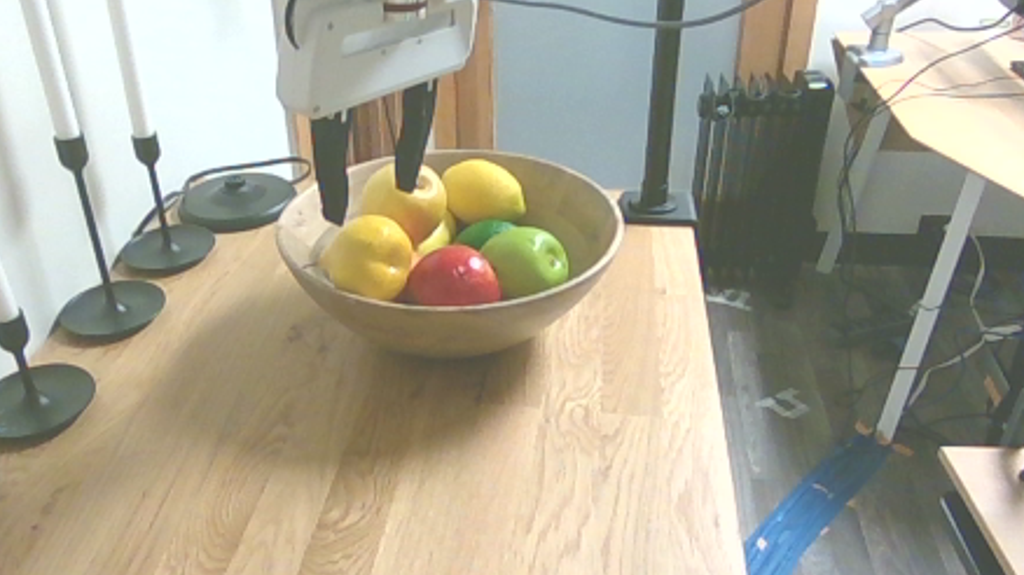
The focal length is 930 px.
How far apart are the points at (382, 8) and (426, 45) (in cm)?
6.9
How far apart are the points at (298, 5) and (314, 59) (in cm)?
3.6
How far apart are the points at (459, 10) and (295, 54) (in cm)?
17.1
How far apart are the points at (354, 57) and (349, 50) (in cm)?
0.8
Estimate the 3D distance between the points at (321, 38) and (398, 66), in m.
0.094
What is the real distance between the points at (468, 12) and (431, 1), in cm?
5.5
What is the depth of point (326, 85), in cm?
63.0
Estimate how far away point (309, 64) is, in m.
0.612
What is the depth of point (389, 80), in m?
0.685
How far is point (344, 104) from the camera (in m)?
0.665
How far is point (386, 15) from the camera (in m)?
0.656
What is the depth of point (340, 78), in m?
0.639
